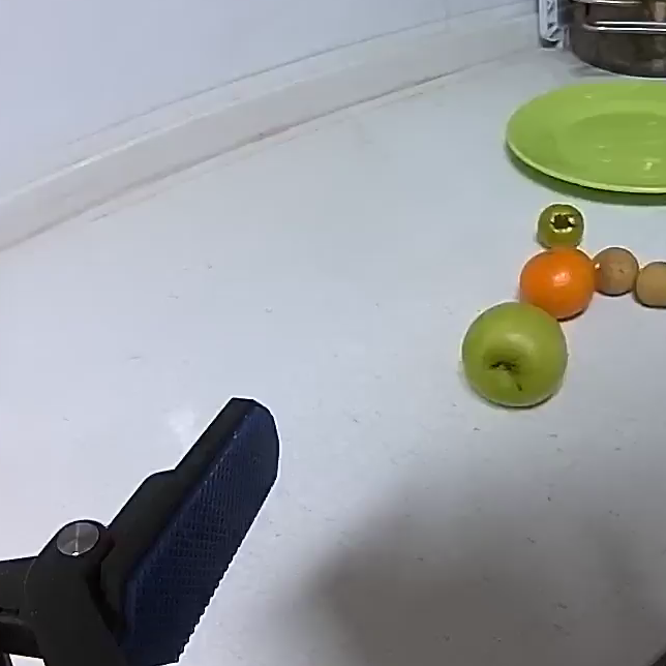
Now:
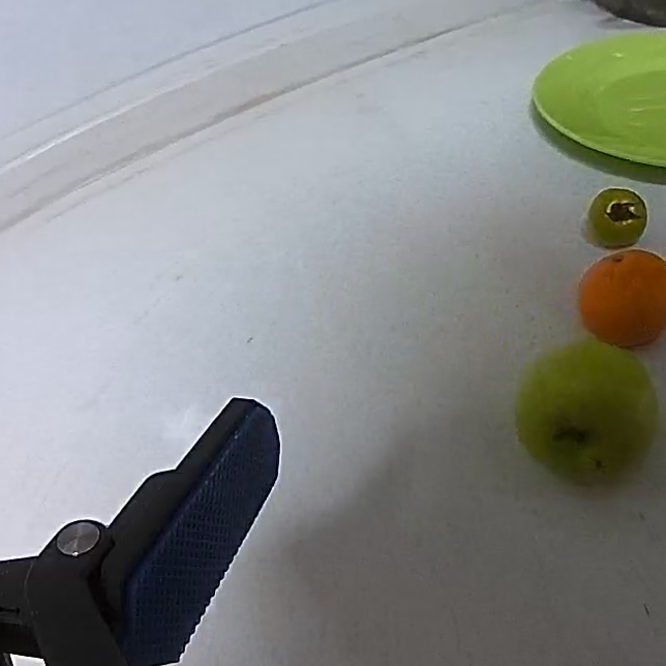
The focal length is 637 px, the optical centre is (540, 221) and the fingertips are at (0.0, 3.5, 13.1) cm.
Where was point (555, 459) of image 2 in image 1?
[486, 389]
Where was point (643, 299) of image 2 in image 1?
[566, 283]
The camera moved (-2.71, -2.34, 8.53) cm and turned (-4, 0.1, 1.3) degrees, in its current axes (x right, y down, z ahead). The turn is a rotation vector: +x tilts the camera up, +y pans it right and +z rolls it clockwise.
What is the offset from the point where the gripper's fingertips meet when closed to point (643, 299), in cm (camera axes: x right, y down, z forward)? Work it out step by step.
Same point in image 1: (566, 283)
Lens distortion: small
With the camera's turn undone = (566, 283) rotated by (4, -0.1, -1.3) degrees = (566, 238)
Shift in x = 566 - 643 = -77 px
Pixels from centre = 566 - 540 = 26 px
Depth = (focal length * move right - pixels from centre * move ahead) / shift = (637 * (-2.71) - 26 * 8.53) / (-77) = (-1726.27 - 221.78) / (-77) = -1948.05 / (-77) = 25.3 cm
Right of the camera = (x - centre x) * depth / focal length = (643 - 540) * 25.3 / 637 = 4.1 cm
Down from the camera = (y - centre y) * depth / focal length = (299 - 221) * 25.3 / 637 = 3.1 cm
Offset = (right, down, depth) - fingertips = (4.1, 3.1, 25.3) - (0.0, 3.5, 13.1) = (4.1, -0.4, 12.2) cm
Is that point where the fingertips would close? no
